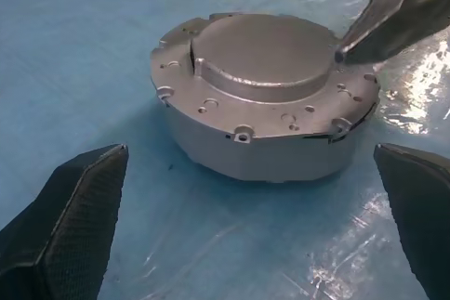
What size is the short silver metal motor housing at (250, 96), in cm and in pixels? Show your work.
Real span ~ 8.0 cm
Endpoints: (156, 91), (376, 104)
Span in pixels = sqrt((376 - 156)**2 + (104 - 91)**2) = 220 px
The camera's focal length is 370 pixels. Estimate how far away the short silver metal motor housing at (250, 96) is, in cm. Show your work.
Distance from the camera = focal length * real span / span in pixels = 370 * 8.0 / 220 = 13.5 cm
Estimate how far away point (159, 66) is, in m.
0.147
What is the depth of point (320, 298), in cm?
12.1
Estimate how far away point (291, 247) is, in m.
0.135
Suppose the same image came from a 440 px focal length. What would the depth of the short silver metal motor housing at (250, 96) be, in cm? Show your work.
Distance from the camera = focal length * real span / span in pixels = 440 * 8.0 / 220 = 16.0 cm
